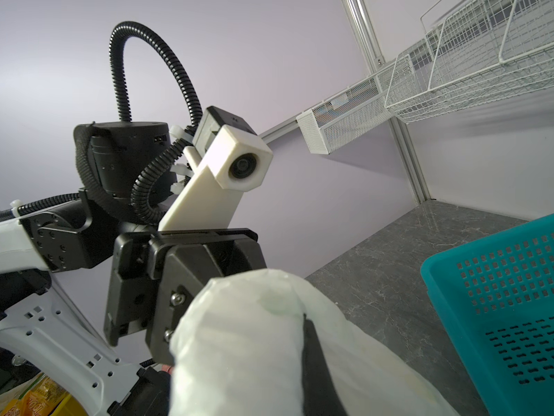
The distance between the camera and the spot at pixel <200, 49> comes out to 58.3 centimetres.
Looking through the camera, the spot at pixel <292, 201> is about 68.1 centimetres away.
Between the spot at pixel <376, 72> and the spot at pixel <88, 127>, the more distant from the lens is the spot at pixel <376, 72>.
The spot at pixel <468, 334> lies at roughly 22.9 centimetres from the camera.
Comparing how far the spot at pixel <114, 289> and the spot at pixel <301, 347> are from the camera, the farther is the spot at pixel <114, 289>.
